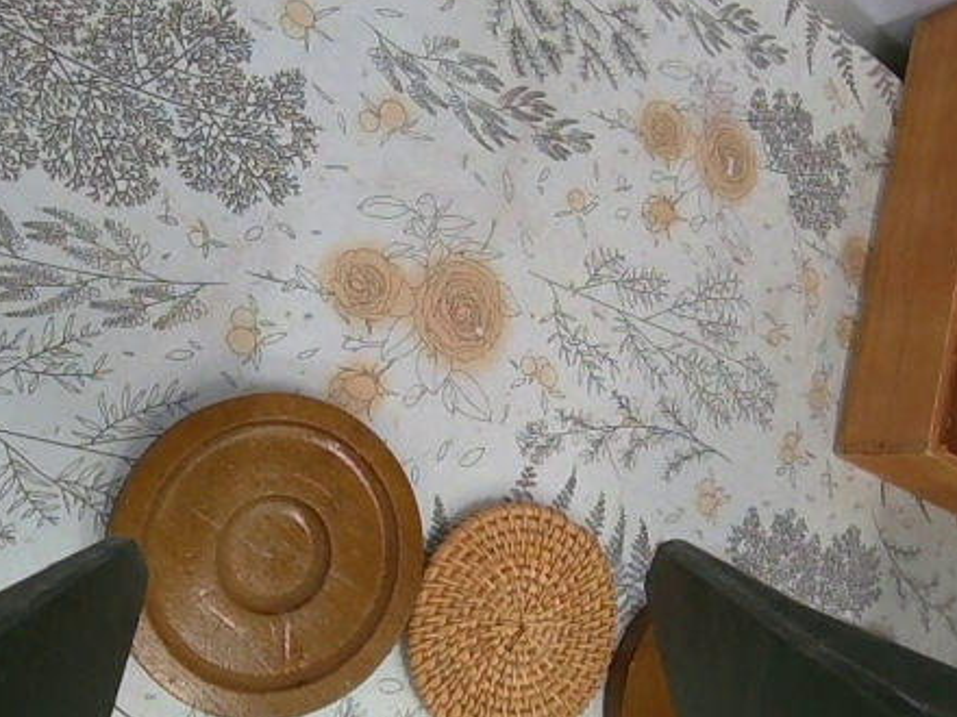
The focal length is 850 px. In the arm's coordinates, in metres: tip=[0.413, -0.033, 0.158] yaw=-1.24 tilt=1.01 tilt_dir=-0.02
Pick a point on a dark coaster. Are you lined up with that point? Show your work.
Dark coaster: at (268, 555)
Going straight down, the gripper lands at: (191, 526)
Gap right in the picture ~ 0.027 m
Gap up in the picture ~ -0.010 m
Picture right, in the arm's axes = (cos(yaw), sin(yaw)) = (cos(-1.24), sin(-1.24)) = (0.325, -0.946)
Picture up, in the arm's axes = (-sin(yaw), cos(yaw)) = (0.946, 0.325)
Move = gap right * picture right + gap up * picture up = 0.027 * (0.325, -0.946) + (-0.010) * (0.946, 0.325) = (-0.001, -0.029) m
Goal = tip + move = (0.413, -0.033) + (-0.001, -0.029) = (0.412, -0.062) m
Length of the move = sqrt((-0.001)**2 + (-0.029)**2) = 0.029 m
Lined up (within 0.02 m)? 0.029 >= 0.02, so no
